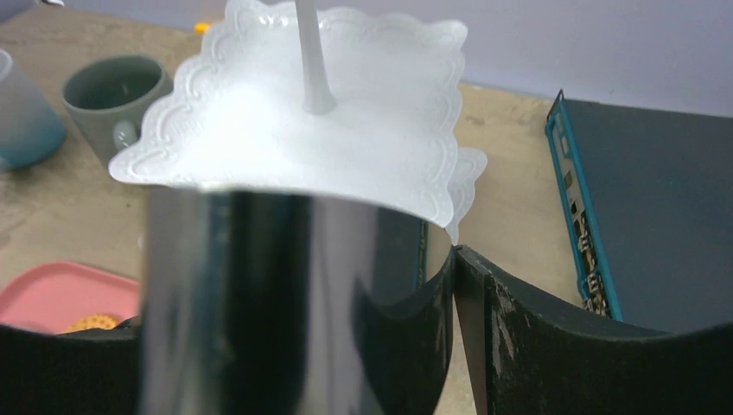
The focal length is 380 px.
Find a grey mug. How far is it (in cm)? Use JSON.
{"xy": [113, 88], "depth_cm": 38.1}
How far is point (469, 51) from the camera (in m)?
0.50
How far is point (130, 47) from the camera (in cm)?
52.2
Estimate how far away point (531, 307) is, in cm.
8.4
